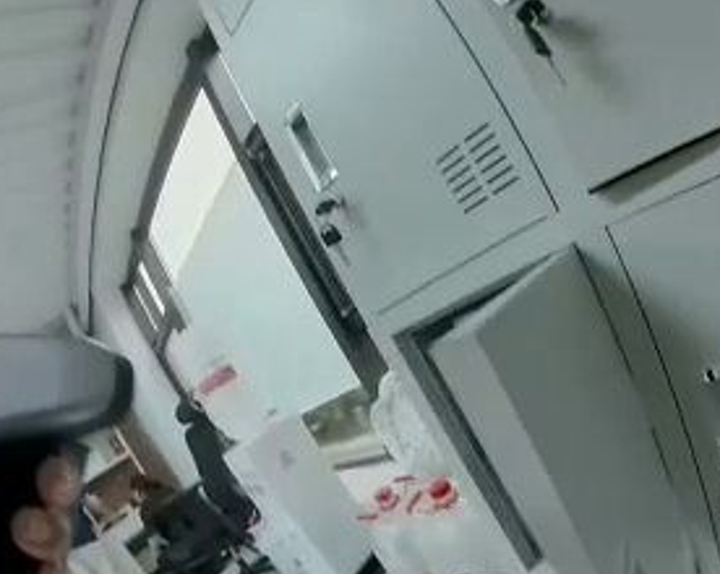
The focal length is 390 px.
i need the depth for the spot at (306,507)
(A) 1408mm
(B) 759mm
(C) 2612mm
(A) 1408mm
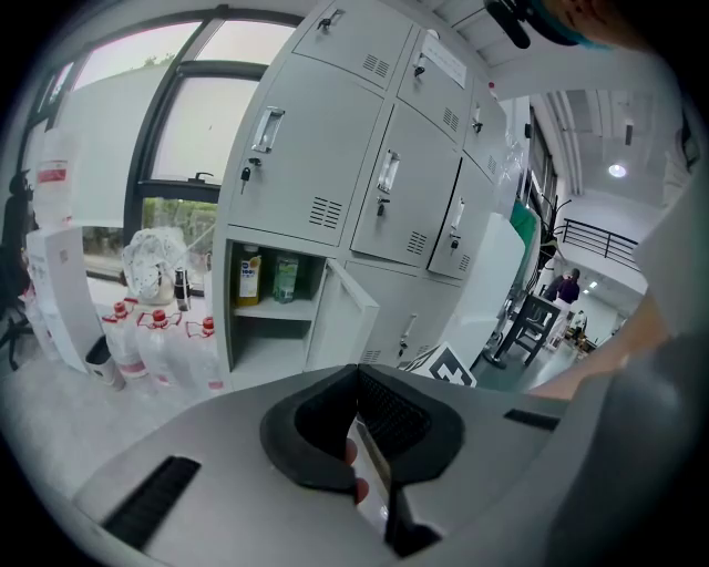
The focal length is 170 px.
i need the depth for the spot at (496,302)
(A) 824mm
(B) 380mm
(A) 824mm
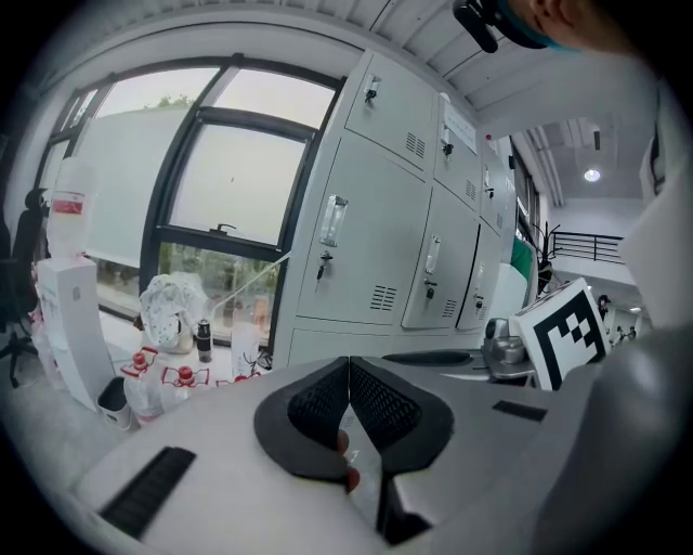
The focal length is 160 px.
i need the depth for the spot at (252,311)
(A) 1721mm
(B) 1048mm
(B) 1048mm
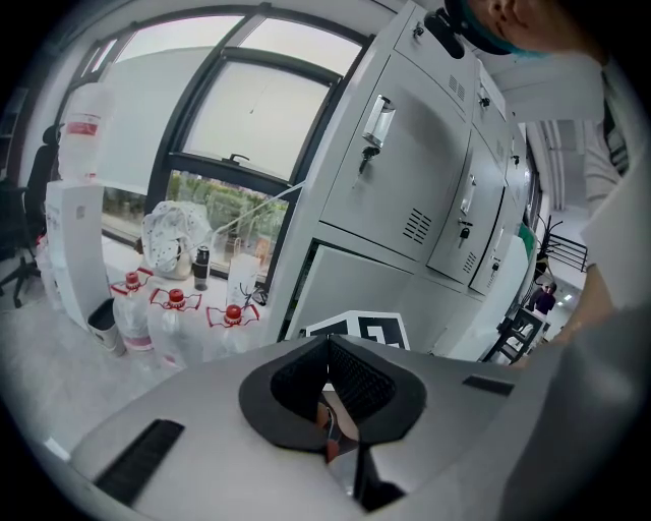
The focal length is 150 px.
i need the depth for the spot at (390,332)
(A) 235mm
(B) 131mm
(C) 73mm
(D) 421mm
(B) 131mm
